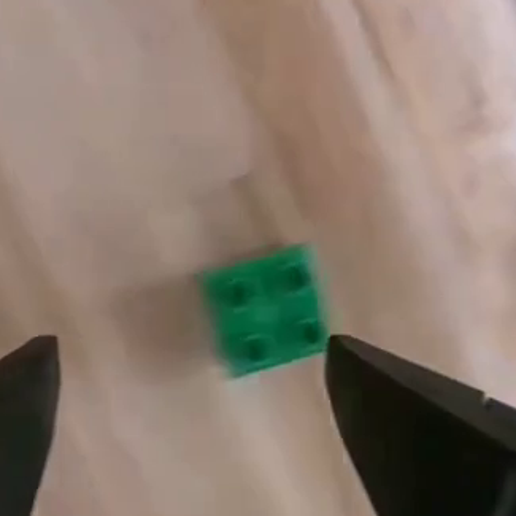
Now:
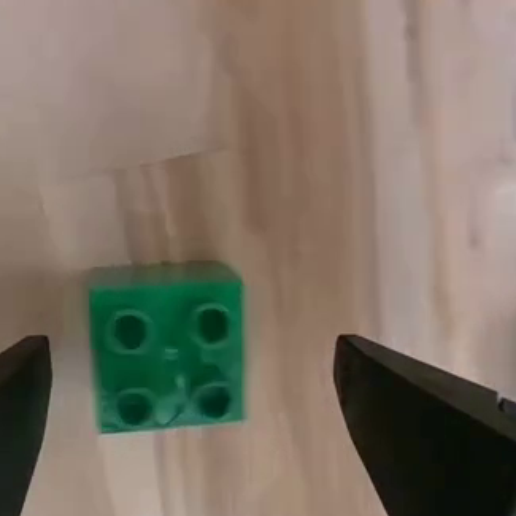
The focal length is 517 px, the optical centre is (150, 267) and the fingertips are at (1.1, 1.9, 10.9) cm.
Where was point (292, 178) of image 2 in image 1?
[321, 174]
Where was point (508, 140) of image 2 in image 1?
[469, 109]
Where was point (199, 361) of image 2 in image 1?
[292, 311]
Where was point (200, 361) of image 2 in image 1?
[293, 311]
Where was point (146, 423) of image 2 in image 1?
[267, 357]
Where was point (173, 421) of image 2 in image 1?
[285, 351]
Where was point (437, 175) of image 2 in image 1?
[424, 146]
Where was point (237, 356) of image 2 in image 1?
[318, 302]
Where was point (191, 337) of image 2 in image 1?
[282, 294]
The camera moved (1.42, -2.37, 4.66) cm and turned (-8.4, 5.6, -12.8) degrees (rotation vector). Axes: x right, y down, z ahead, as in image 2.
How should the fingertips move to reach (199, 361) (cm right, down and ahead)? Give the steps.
Match in image 1: (292, 311)
Lens distortion: small
With the camera's turn undone = (292, 311) rotated by (8.4, -5.6, 12.8) degrees = (234, 260)
Disparity in y = 260 - 361 = -101 px
Pixels from centre = 260 - 267 = -7 px
Depth = (focal length * move down - pixels from centre * move ahead) / disparity = (517 * (-2.37) - (-7) * 4.66) / (-101) = (-1225.29 - (-32.62)) / (-101) = -1192.67 / (-101) = 11.8 cm
Right of the camera = (x - centre x) * depth / focal length = (199 - 150) * 11.8 / 517 = 1.1 cm
Down from the camera = (y - centre y) * depth / focal length = (361 - 267) * 11.8 / 517 = 2.1 cm
Offset = (right, down, depth) - fingertips = (1.1, 2.1, 11.8) - (1.1, 1.9, 10.9) = (0.0, 0.2, 0.9) cm
Would the fingertips close on that exact spot? maybe
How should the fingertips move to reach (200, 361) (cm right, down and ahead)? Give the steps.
Match in image 1: (293, 311)
Lens distortion: small
With the camera's turn undone = (293, 311) rotated by (8.4, -5.6, 12.8) degrees = (235, 260)
Disparity in y = 260 - 361 = -101 px
Pixels from centre = 260 - 267 = -7 px
Depth = (focal length * move down - pixels from centre * move ahead) / disparity = (517 * (-2.37) - (-7) * 4.66) / (-101) = (-1225.29 - (-32.62)) / (-101) = -1192.67 / (-101) = 11.8 cm
Right of the camera = (x - centre x) * depth / focal length = (200 - 150) * 11.8 / 517 = 1.1 cm
Down from the camera = (y - centre y) * depth / focal length = (361 - 267) * 11.8 / 517 = 2.1 cm
Offset = (right, down, depth) - fingertips = (1.1, 2.1, 11.8) - (1.1, 1.9, 10.9) = (0.0, 0.2, 0.9) cm
Would the fingertips close on that exact spot? maybe
